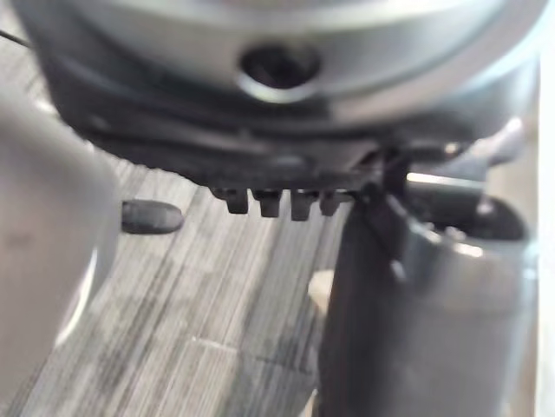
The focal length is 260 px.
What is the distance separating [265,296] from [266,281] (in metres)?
0.035

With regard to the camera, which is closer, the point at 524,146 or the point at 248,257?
the point at 524,146

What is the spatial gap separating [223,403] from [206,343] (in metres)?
0.122

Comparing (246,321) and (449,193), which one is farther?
(246,321)

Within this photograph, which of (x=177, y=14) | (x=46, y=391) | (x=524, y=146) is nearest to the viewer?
(x=177, y=14)

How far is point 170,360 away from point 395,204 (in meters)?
0.618

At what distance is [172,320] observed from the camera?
21.57 inches

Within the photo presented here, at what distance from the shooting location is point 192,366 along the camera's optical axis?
1.761ft

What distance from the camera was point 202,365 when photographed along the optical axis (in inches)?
21.29

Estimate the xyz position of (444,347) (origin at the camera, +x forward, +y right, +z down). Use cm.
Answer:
(5.3, 3.1, 2.6)

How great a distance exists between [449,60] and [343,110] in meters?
0.019

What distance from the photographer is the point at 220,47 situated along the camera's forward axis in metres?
0.044

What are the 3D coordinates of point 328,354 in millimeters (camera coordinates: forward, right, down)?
(69, 10, 35)

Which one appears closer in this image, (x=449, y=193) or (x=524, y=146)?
(x=449, y=193)

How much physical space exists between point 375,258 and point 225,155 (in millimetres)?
42

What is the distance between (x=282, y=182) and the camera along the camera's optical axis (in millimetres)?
75

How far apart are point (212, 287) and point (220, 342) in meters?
0.117

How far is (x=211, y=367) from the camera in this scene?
21.39 inches

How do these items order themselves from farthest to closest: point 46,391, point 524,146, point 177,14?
point 46,391 → point 524,146 → point 177,14

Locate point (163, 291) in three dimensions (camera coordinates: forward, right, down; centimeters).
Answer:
(55.5, -27.1, 14.9)

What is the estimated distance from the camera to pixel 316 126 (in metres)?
0.051

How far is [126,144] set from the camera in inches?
2.40

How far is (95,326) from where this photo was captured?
51.8 cm
